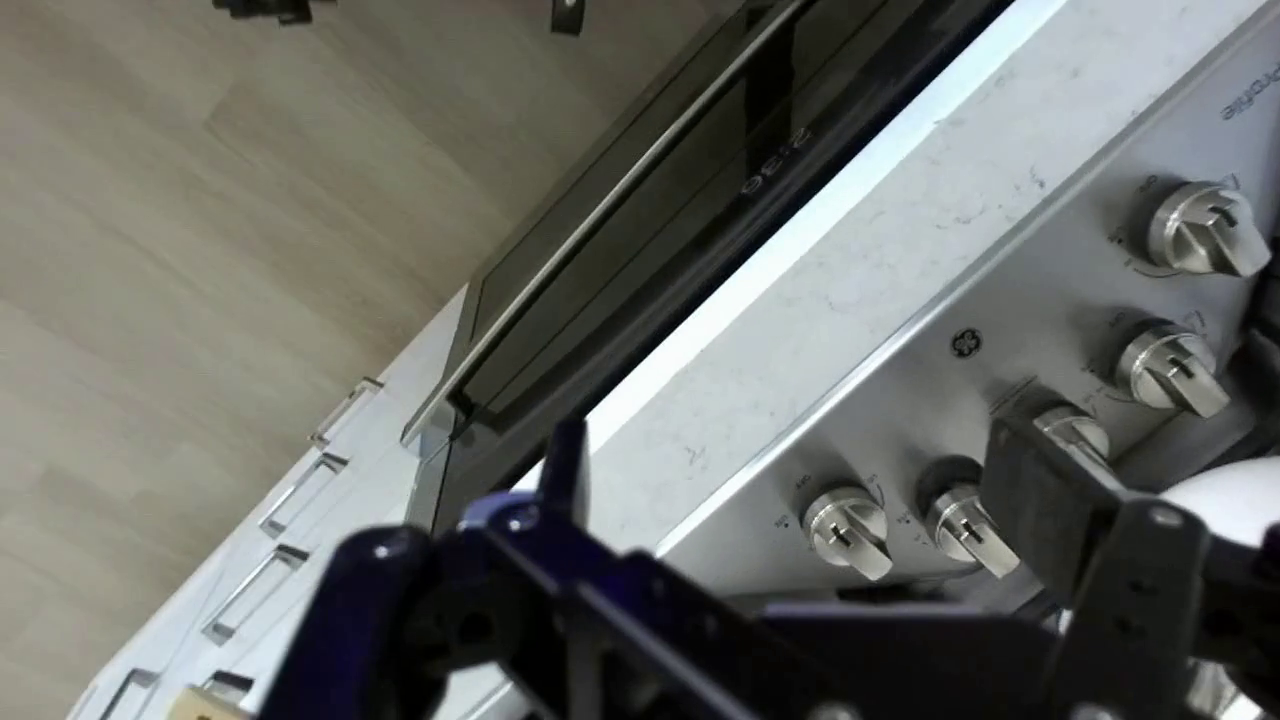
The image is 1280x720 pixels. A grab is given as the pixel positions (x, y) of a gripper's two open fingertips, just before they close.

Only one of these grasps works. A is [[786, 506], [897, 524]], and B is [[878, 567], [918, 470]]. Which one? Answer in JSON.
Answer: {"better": "A", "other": "slips"}

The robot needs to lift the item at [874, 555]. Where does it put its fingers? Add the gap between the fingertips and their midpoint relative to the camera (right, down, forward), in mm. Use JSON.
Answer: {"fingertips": [[788, 542], [891, 488]], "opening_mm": 64, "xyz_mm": [108, 86, 408]}

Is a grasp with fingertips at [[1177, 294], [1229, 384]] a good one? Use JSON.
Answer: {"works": false, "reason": "slips"}

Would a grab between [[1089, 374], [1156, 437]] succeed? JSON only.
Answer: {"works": false, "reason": "slips"}

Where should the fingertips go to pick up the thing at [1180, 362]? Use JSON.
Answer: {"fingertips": [[1115, 326], [1181, 422]]}

